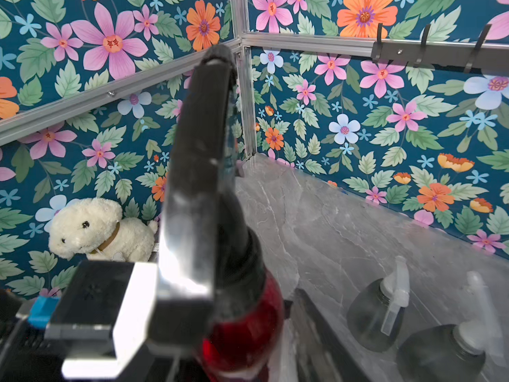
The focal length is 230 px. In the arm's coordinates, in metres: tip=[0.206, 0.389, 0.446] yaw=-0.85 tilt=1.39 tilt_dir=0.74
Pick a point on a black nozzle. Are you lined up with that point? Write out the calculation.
Black nozzle: pixel (201, 171)
Going straight down, the gripper lands at: (236, 303)
Error right in the image: about 0.000 m
Error up in the image: about -0.007 m (measured parallel to the ground, though from here the point appears above the landing spot)
Image right, in the arm's axes = (cos(yaw), sin(yaw)) = (cos(-0.85), sin(-0.85)) = (0.660, -0.751)
Image up, in the arm's axes = (-sin(yaw), cos(yaw)) = (0.751, 0.660)
Move = error right * image right + error up * image up = 0.000 * (0.660, -0.751) + (-0.007) * (0.751, 0.660) = (-0.005, -0.005) m
Goal = tip + move = (0.206, 0.389) + (-0.005, -0.005) = (0.201, 0.384) m
Length of the move = sqrt((-0.005)^2 + (-0.005)^2) = 0.007 m
Lined up (within 0.02 m)? 0.007 < 0.02, so yes
